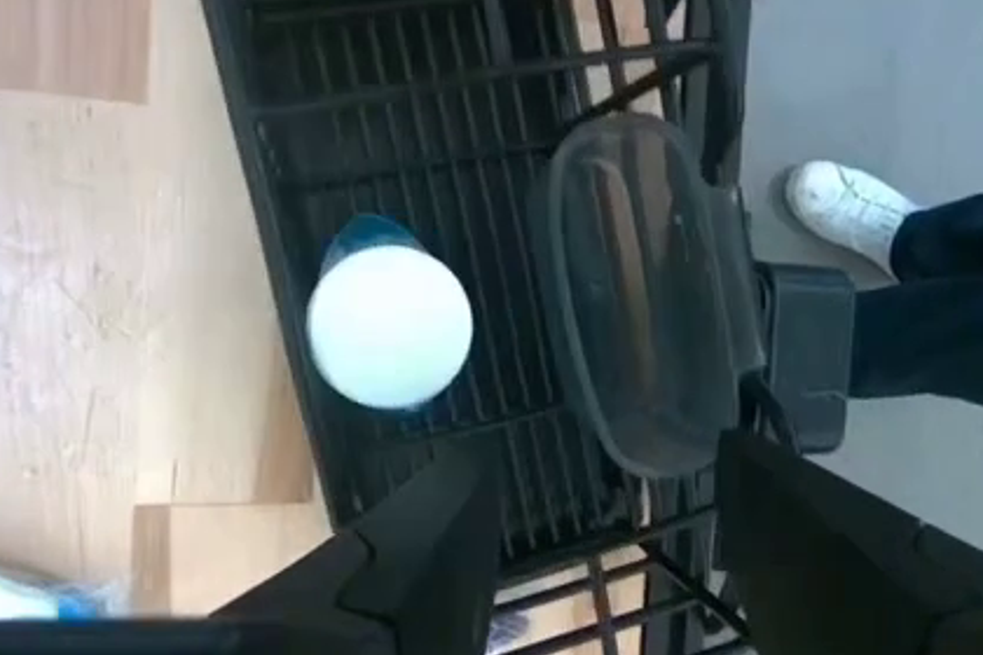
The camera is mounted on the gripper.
Which direction and how far sideways to align the fingertips with the white cap located at (387, 309)?
3.2 cm left.
distance from camera to the white cap located at (387, 309)?
10.1 cm.
